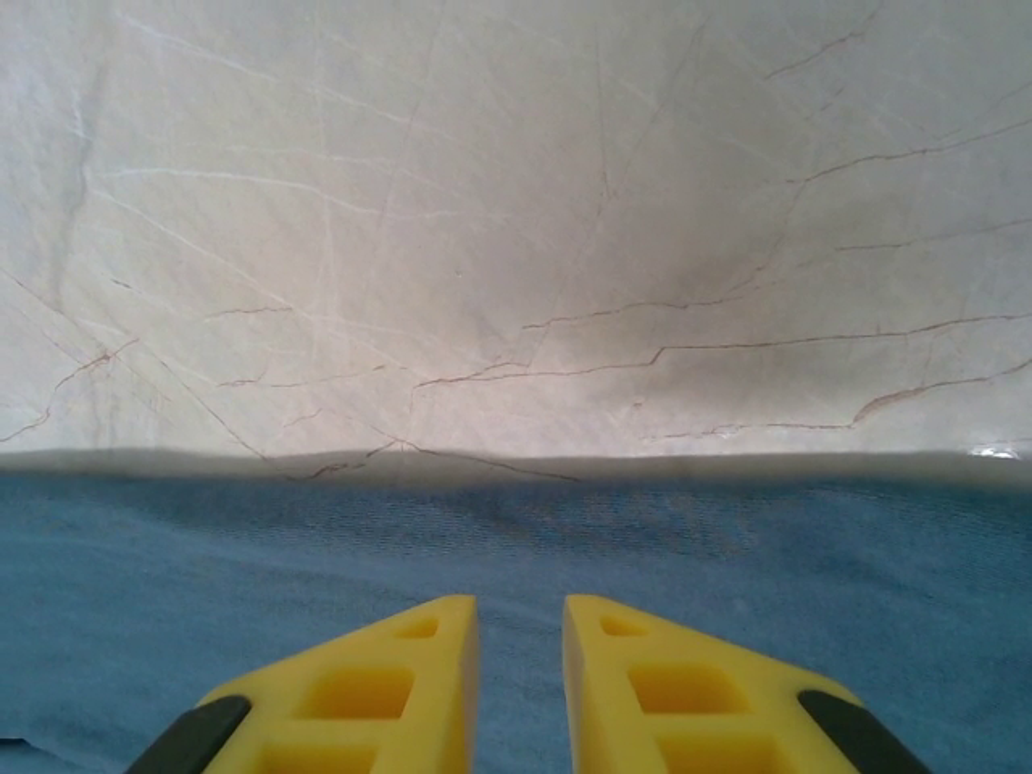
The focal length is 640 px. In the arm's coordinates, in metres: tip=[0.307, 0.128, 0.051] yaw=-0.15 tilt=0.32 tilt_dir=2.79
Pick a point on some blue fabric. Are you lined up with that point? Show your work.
Blue fabric: pixel (152, 589)
Spot straight below the gripper: (579, 489)
Offset right in the image ≈ -0.130 m
Offset up in the image ≈ -0.060 m
Image right, in the arm's axes = (cos(yaw), sin(yaw)) = (cos(-0.15), sin(-0.15)) = (0.989, -0.149)
Image up, in the arm's axes = (-sin(yaw), cos(yaw)) = (0.149, 0.989)
Move = offset right × image right + offset up × image up = -0.130 × (0.989, -0.149) + (-0.060) × (0.149, 0.989) = (-0.138, -0.040) m
Target = tip + move = (0.307, 0.128) + (-0.138, -0.040) = (0.169, 0.088) m
Length of the move = √((-0.138)² + (-0.040)²) = 0.144 m
Lined up (within 0.02 m)? 0.144 ≥ 0.02, so no
